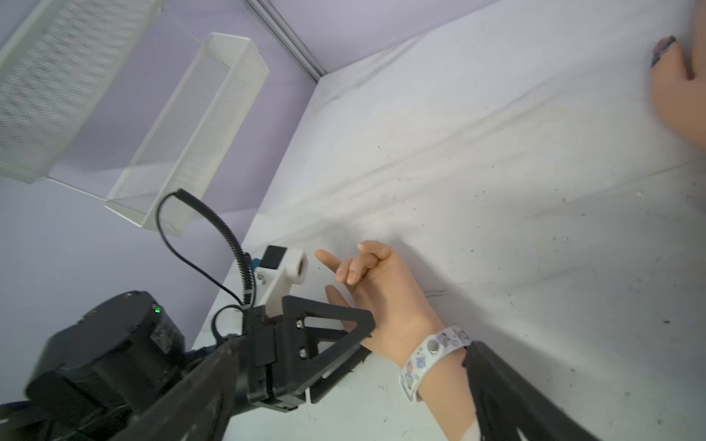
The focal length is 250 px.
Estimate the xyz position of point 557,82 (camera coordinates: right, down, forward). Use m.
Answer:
(0.214, -0.127, 0.251)

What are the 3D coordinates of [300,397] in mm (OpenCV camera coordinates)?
(-37, 130, 189)

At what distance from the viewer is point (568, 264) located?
0.626ft

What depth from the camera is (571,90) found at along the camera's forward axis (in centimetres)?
24.0

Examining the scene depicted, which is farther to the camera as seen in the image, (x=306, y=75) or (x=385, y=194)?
(x=306, y=75)

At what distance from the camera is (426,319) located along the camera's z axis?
0.208 metres

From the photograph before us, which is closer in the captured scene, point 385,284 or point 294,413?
point 385,284

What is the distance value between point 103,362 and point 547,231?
0.331 m

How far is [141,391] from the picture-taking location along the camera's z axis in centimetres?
16.8

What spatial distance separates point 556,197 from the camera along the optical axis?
21.3 cm

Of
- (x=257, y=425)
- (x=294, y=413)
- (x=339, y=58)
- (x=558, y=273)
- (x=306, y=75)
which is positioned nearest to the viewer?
(x=558, y=273)

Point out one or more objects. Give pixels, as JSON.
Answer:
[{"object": "white patterned watch band", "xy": [431, 354]}]

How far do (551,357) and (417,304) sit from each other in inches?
3.80

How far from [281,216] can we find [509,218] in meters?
0.385

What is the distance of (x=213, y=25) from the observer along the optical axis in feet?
1.669

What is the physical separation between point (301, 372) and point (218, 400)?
106 millimetres

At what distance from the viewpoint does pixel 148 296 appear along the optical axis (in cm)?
18.4

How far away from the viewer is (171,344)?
0.185m
